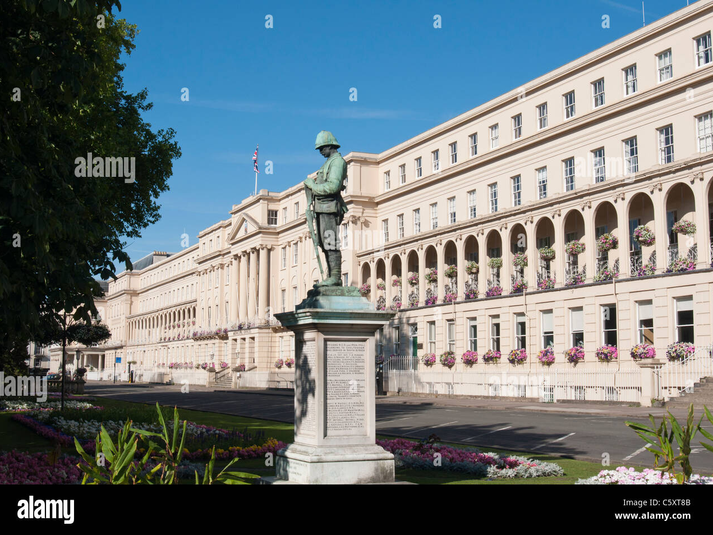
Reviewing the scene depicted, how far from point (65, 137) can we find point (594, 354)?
94.1 feet

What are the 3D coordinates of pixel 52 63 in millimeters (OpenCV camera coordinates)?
(-4451, -2981, 10484)

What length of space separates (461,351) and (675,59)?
803 inches

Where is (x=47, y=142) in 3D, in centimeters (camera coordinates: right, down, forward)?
(-503, -203, 1165)

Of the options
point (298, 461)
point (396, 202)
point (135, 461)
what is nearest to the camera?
point (298, 461)

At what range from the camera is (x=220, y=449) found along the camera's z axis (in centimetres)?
1541

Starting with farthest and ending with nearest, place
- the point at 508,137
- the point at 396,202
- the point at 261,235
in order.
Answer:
1. the point at 261,235
2. the point at 396,202
3. the point at 508,137

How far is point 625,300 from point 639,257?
2135 millimetres

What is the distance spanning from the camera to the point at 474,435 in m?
19.7

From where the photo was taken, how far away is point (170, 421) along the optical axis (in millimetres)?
22511

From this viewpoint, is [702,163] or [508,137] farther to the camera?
[508,137]

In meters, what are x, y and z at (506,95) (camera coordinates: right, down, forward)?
(8.99, -10.30, 42.91)

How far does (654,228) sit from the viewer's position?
3317 cm

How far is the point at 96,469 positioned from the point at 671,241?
3102 cm

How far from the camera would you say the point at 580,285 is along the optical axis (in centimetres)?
3585

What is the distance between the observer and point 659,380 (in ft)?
96.5

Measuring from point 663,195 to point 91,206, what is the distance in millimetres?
26255

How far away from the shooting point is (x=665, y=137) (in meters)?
32.9

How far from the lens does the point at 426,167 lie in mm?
50705

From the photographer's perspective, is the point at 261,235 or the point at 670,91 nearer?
the point at 670,91

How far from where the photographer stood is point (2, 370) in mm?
37622

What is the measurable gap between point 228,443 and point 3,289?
8.42 meters

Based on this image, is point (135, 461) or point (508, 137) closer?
point (135, 461)
